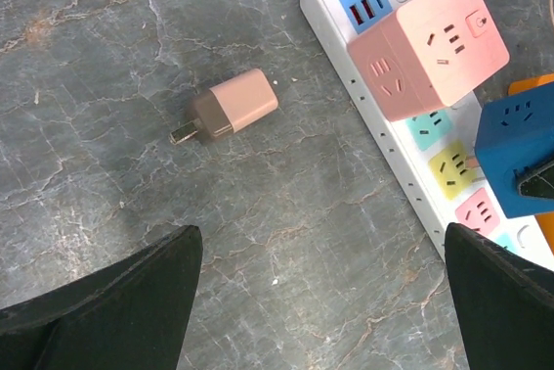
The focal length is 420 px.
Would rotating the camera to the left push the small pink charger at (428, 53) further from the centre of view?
yes
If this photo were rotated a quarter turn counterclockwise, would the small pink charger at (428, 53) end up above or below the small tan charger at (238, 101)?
above
